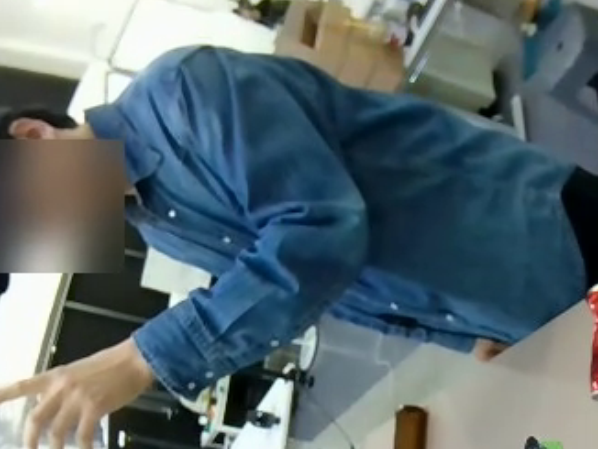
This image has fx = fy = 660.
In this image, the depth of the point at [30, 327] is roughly 573.7 centimetres.
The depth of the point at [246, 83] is 81.4 centimetres.
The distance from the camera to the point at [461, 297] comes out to 89.4 centimetres.
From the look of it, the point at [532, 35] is 260.2 centimetres from the camera.
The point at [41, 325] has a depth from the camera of 576.6 centimetres.
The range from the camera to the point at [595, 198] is 93.0 centimetres.
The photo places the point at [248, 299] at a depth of 74.6 centimetres.
